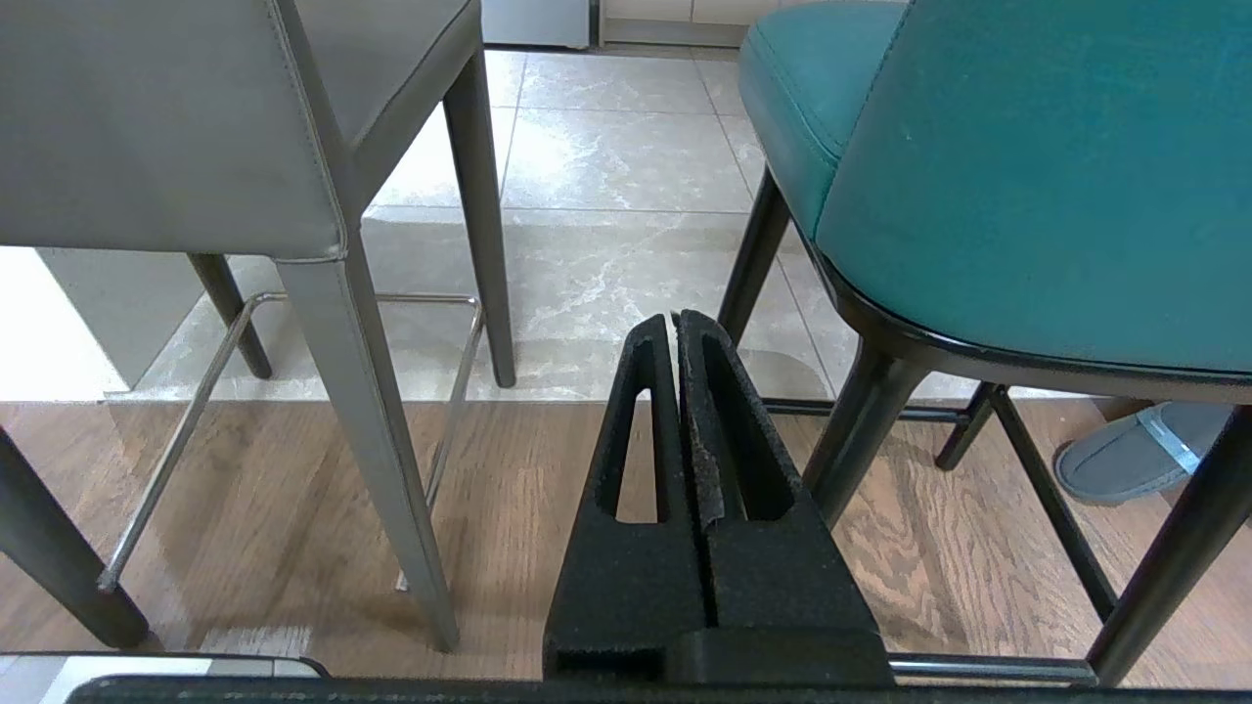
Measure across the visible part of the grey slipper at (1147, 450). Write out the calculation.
Actual size: about 10.6 cm
Edge pixels: (1132, 413), (1163, 491)
Size in pixels = sqrt((1163 - 1132)^2 + (491 - 413)^2) = 84 px
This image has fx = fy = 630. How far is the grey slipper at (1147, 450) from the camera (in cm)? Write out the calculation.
Distance from the camera = focal length * actual size / size in pixels = 630 * 10.6 / 84 = 79.5 cm
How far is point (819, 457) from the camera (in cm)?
42.1
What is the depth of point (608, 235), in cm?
131.1
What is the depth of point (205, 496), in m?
0.812
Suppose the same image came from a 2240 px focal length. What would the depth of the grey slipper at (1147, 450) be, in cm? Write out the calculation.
Distance from the camera = focal length * actual size / size in pixels = 2240 * 10.6 / 84 = 282.7 cm
